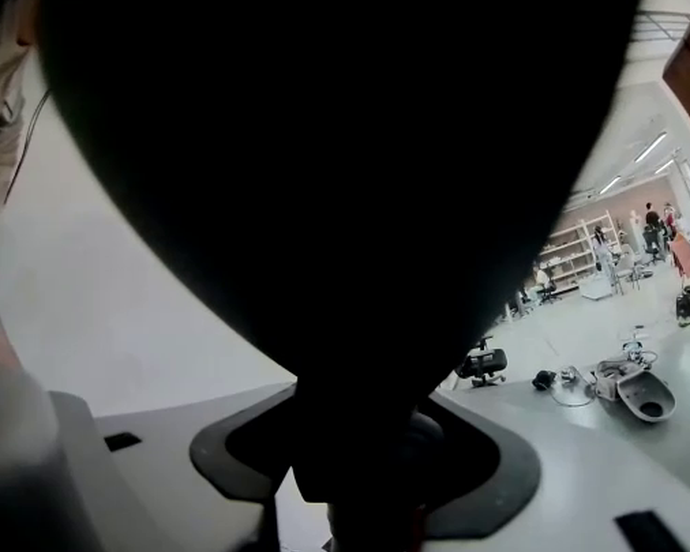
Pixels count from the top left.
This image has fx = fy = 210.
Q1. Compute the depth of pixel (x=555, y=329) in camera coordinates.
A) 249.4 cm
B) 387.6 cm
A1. A)

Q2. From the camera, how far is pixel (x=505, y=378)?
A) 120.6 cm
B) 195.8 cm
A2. B)

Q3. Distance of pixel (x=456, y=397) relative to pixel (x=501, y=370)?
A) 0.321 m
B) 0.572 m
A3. B)

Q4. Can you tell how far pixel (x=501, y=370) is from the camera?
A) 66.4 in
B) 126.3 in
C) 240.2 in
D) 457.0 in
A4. A)

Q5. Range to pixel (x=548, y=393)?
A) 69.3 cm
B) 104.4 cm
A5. B)

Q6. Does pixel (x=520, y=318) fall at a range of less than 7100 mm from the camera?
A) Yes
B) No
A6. A)

